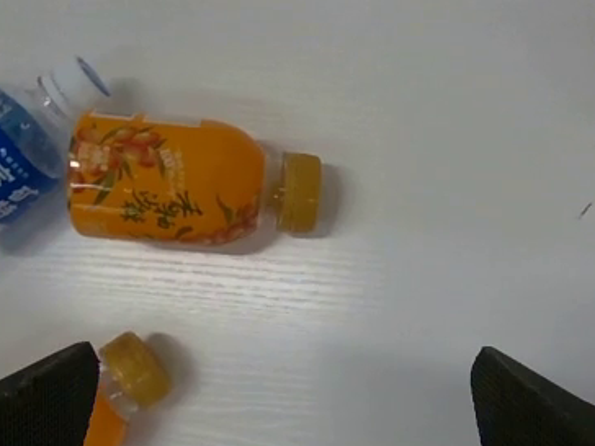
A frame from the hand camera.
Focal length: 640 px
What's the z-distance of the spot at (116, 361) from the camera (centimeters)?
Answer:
31.4
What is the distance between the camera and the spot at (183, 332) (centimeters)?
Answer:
34.8
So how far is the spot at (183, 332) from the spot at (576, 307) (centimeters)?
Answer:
20.5
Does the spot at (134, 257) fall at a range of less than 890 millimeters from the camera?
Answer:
yes
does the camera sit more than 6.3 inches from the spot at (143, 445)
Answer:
yes
